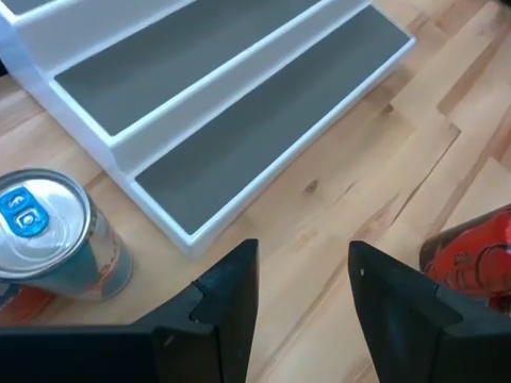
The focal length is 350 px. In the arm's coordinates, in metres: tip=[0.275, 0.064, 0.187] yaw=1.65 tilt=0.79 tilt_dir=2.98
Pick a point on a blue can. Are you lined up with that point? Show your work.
Blue can: at (39, 239)
Spot straight below the gripper: (231, 311)
Error right in the picture ≈ -0.102 m
Error up in the picture ≈ 0.016 m
Picture right, in the arm's axes = (cos(yaw), sin(yaw)) = (cos(1.65), sin(1.65)) = (-0.079, 0.997)
Picture up, in the arm's axes = (-sin(yaw), cos(yaw)) = (-0.997, -0.079)
Move = error right × picture right + error up × picture up = -0.102 × (-0.079, 0.997) + 0.016 × (-0.997, -0.079) = (-0.008, -0.103) m
New position = tip + move = (0.275, 0.064) + (-0.008, -0.103) = (0.267, -0.039) m
Distance to move = √((-0.008)² + (-0.103)²) = 0.103 m
Lined up (within 0.02 m)? 0.103 ≥ 0.02, so no
